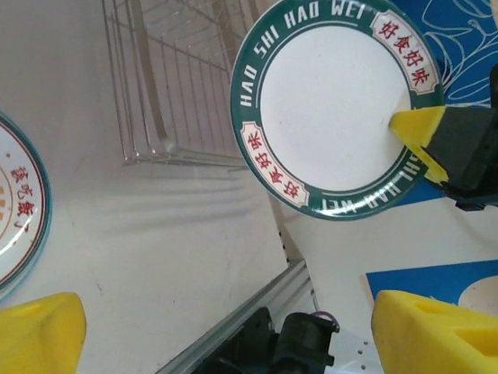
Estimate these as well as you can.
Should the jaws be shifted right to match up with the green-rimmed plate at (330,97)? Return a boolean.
true
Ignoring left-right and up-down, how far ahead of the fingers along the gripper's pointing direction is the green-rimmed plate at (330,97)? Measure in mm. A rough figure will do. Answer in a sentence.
The along-axis distance from the fingertips to the green-rimmed plate at (330,97) works out to 217 millimeters.
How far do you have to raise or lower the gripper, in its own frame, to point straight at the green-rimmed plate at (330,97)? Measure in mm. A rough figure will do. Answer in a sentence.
To bring the jaws onto the green-rimmed plate at (330,97) vertically in the wrist view, the gripper should travel 7 millimeters up.
